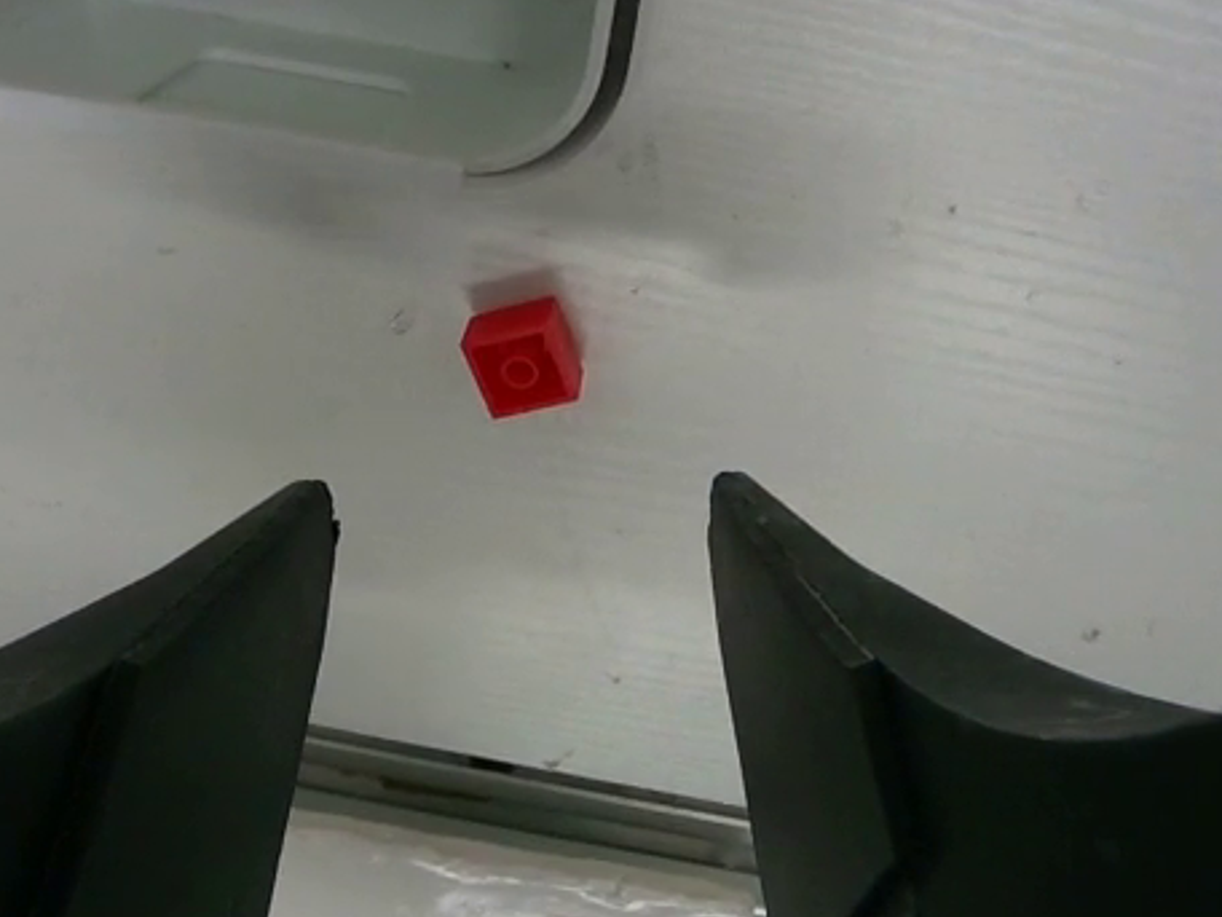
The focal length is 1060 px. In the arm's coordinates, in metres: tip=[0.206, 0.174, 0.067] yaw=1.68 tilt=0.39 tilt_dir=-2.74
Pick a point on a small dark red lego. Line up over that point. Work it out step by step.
Small dark red lego: pixel (526, 360)
Going straight down, the gripper lands at: (552, 369)
Error right in the picture ≈ -0.004 m
Error up in the picture ≈ 0.002 m
Picture right, in the arm's axes = (cos(yaw), sin(yaw)) = (cos(1.68), sin(1.68)) = (-0.109, 0.994)
Picture up, in the arm's axes = (-sin(yaw), cos(yaw)) = (-0.994, -0.109)
Move = error right × picture right + error up × picture up = -0.004 × (-0.109, 0.994) + 0.002 × (-0.994, -0.109) = (-0.002, -0.004) m
Target = tip + move = (0.206, 0.174) + (-0.002, -0.004) = (0.204, 0.170) m
Distance to move = √((-0.002)² + (-0.004)²) = 0.004 m
Lined up before the move (within 0.02 m)? 0.004 < 0.02, so yes
